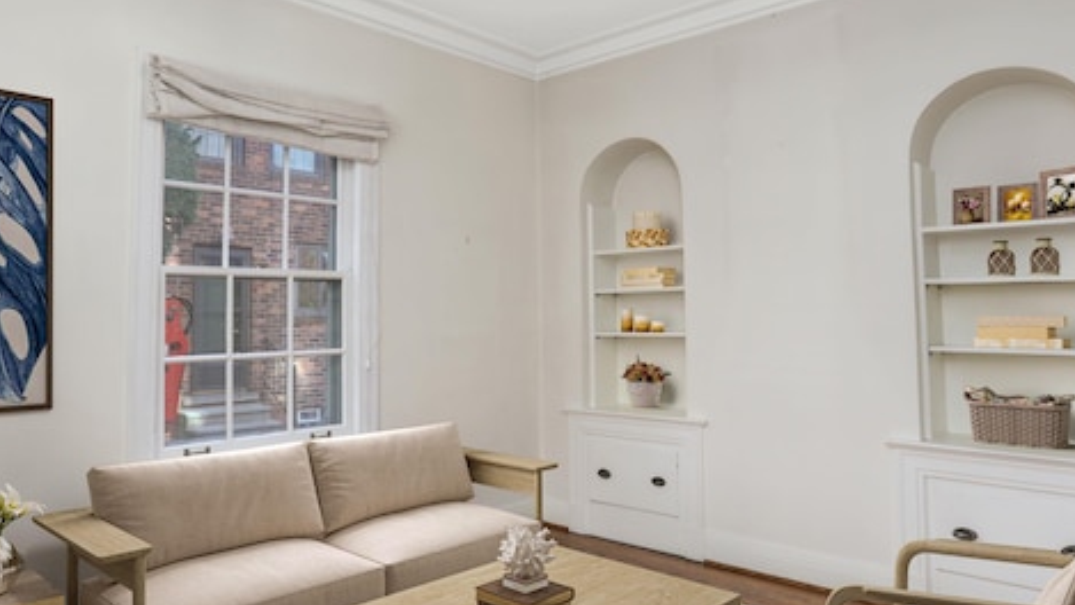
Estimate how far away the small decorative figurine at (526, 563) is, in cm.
231.1
